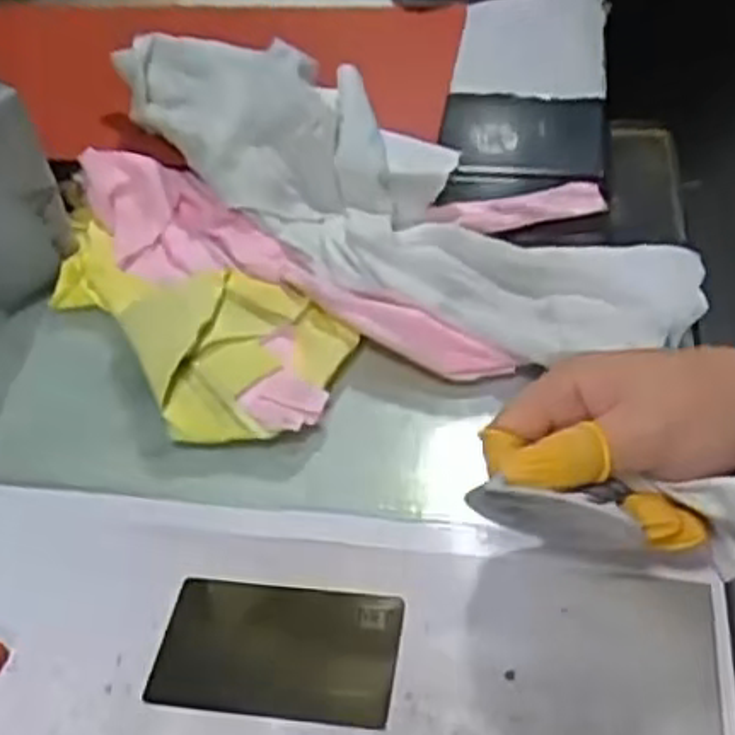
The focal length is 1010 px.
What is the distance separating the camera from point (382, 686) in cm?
34.4

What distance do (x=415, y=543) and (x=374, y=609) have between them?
1.39 inches

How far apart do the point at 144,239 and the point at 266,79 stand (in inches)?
4.36

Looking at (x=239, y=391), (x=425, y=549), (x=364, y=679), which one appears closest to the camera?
(x=364, y=679)

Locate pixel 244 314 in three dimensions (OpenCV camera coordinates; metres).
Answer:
(-0.060, -0.026, 0.498)

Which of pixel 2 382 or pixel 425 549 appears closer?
pixel 425 549

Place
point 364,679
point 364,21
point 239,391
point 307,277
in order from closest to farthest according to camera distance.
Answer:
1. point 364,679
2. point 239,391
3. point 307,277
4. point 364,21

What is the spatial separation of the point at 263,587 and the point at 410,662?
0.066 metres

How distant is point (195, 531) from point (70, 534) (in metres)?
0.050

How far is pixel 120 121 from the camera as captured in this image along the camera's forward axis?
0.615 meters

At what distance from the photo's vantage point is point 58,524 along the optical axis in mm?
412

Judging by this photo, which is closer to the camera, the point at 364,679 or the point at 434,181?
the point at 364,679

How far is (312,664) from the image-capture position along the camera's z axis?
0.357m

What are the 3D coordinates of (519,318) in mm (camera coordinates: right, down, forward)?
(71, -23, 472)

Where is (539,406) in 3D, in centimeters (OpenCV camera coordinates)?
(6.3, 1.4, 36.7)

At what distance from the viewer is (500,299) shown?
1.581 feet

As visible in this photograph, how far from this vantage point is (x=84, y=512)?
0.417m

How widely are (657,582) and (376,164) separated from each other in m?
0.285

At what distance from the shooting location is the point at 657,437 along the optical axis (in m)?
0.341

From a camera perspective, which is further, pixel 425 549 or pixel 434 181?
pixel 434 181

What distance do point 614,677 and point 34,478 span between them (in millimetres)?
252

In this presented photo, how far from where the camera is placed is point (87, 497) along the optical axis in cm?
42.4

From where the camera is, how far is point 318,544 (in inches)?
15.51
